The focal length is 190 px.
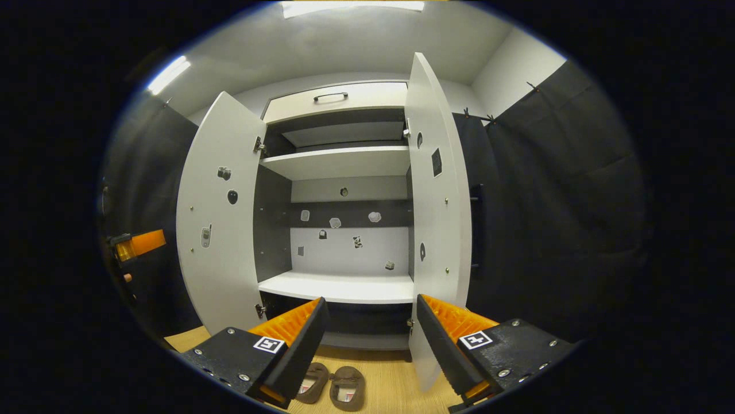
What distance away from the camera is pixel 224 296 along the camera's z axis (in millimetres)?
312

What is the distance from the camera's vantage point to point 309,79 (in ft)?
5.756

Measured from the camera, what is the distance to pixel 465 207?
19.3cm

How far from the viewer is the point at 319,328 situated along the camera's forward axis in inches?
4.41

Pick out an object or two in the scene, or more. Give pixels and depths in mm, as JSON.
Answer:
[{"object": "shoe cabinet", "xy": [339, 167], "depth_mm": 686}]

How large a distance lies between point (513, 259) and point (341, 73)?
2.863 m

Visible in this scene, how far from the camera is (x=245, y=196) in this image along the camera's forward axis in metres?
0.467

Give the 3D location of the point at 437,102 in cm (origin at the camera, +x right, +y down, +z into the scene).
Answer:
(10.4, -18.7, 21.9)

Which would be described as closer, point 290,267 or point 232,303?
point 232,303

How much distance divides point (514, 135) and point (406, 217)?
0.977 meters

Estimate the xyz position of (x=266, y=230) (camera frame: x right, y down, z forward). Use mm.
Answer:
(-374, 81, 600)

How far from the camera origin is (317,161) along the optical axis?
1.997 ft

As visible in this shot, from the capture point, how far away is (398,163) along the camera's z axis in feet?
2.136

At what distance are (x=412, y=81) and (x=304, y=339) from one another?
53.8 cm

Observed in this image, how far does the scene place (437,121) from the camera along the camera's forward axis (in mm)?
234

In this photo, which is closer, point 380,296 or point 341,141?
point 380,296

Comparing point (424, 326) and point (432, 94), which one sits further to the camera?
point (432, 94)

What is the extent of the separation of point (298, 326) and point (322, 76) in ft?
9.027
